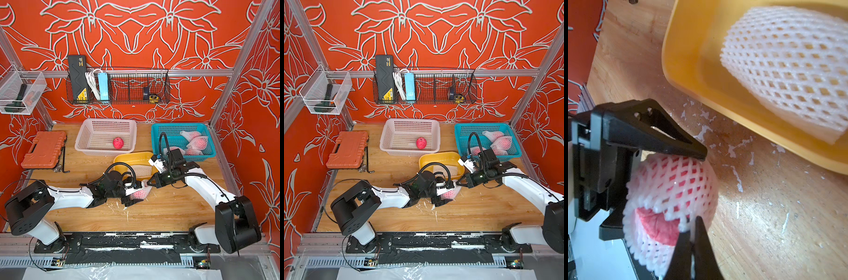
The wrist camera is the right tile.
<question>distance gripper fingertips→the held apple near 659,228 (meters)? Tell me briefly.</question>
<answer>Approximately 0.027 m.</answer>
